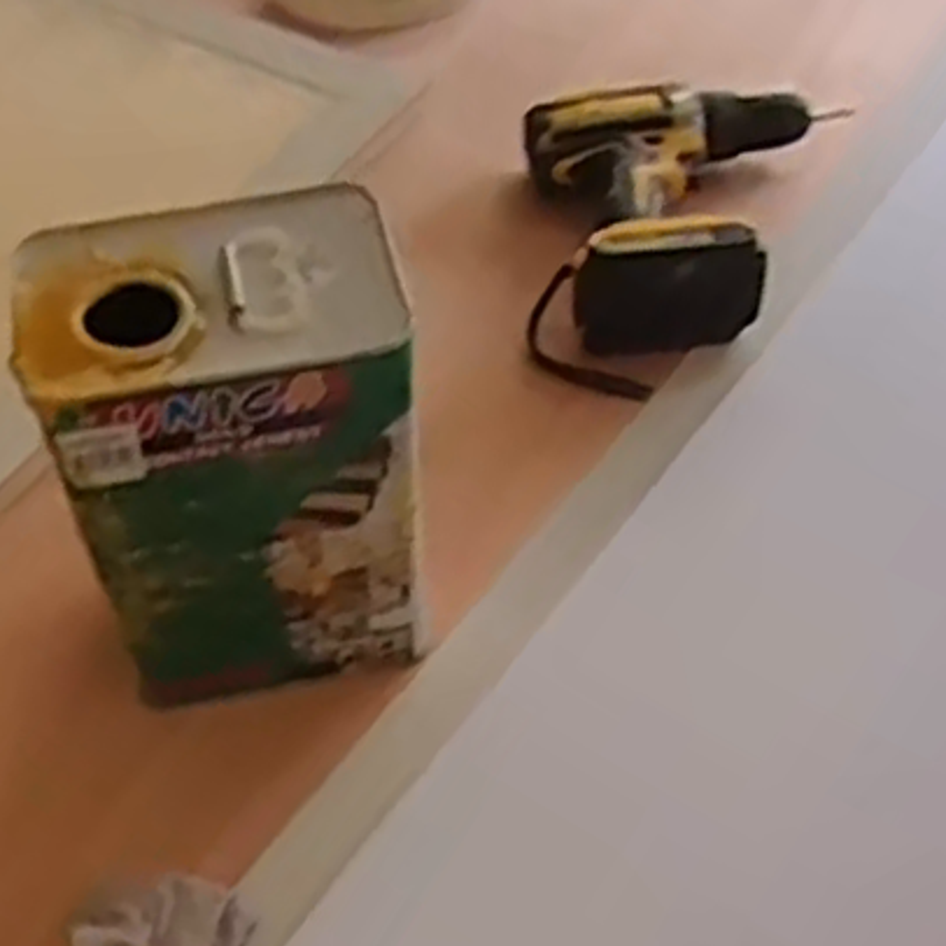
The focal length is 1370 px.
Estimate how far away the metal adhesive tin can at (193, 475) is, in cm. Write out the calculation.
Opposite edges: (215, 204), (215, 699)
Actual size ≈ 23.4 cm
Apparent size = 699 − 204 = 495 px
Depth = focal length × actual size / apparent size = 1370 × 23.4 / 495 = 64.8 cm
